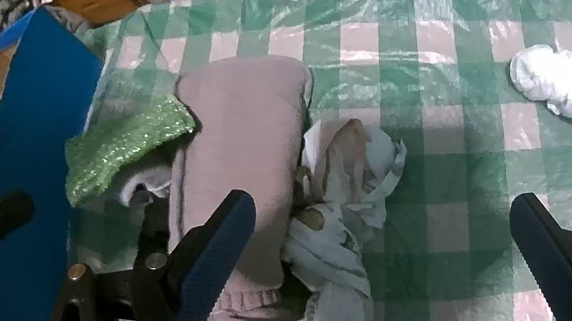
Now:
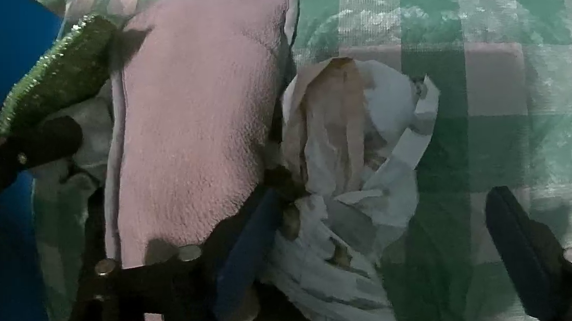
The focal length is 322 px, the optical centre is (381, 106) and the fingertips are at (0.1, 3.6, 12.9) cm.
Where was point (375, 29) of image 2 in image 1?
[363, 97]
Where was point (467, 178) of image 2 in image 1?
[424, 196]
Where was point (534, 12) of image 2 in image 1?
[472, 83]
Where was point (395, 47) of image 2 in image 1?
[376, 109]
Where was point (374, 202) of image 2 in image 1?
[367, 211]
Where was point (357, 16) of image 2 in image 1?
[351, 88]
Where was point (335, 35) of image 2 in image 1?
[336, 101]
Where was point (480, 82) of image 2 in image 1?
[433, 132]
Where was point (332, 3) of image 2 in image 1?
[334, 79]
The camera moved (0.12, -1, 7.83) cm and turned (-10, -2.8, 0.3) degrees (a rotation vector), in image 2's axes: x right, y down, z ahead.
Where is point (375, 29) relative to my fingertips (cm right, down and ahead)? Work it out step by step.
Match in image 1: (363, 97)
Lens distortion: too large to triangulate
Depth by eye: about 15.2 cm
Right of the camera = (x - centre x) * depth / focal length = (375 - 381) * 15.2 / 322 = -0.3 cm
Down from the camera = (y - centre y) * depth / focal length = (29 - 106) * 15.2 / 322 = -3.6 cm
Offset = (right, down, depth) - fingertips = (-0.3, -3.6, 15.2) - (0.1, 3.6, 12.9) = (-0.4, -7.2, 2.3) cm
Is that point where the fingertips would close? no
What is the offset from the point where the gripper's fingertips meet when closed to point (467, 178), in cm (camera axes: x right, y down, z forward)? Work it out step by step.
Match in image 1: (424, 196)
Lens distortion: small
Corrected for the turn = (424, 196) rotated by (10, 2.8, -0.3) degrees = (439, 138)
Disparity in y = 138 - 178 = -40 px
Pixels from centre = 138 - 106 = 32 px
Depth = (focal length * move down - pixels from centre * move ahead) / disparity = (322 * (-1) - 32 * 7.83) / (-40) = (-322 - 250.56) / (-40) = -572.56 / (-40) = 14.3 cm
Right of the camera: about 4.0 cm
Down from the camera: about 3.4 cm
Offset = (right, down, depth) - fingertips = (4.0, 3.4, 14.3) - (0.1, 3.6, 12.9) = (3.9, -0.2, 1.4) cm
Is that point where the fingertips would close? maybe
